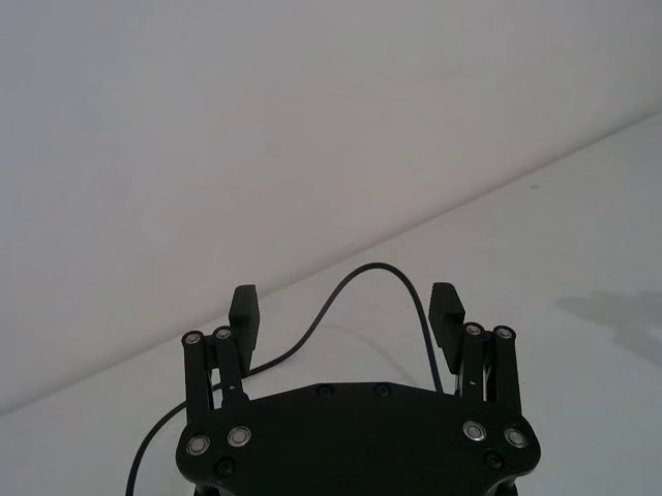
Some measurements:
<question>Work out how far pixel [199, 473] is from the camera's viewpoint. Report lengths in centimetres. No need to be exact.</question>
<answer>Depth: 10 centimetres.</answer>
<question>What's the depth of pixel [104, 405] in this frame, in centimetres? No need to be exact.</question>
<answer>The camera is 37 centimetres from pixel [104, 405].</answer>
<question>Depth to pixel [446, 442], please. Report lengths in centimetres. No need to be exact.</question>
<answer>Its depth is about 10 centimetres.</answer>
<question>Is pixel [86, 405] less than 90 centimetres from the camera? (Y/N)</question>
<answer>Y</answer>
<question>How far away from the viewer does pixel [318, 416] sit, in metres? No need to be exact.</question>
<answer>That's 0.11 metres.</answer>
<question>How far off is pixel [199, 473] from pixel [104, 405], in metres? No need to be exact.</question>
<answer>It's about 0.33 metres.</answer>
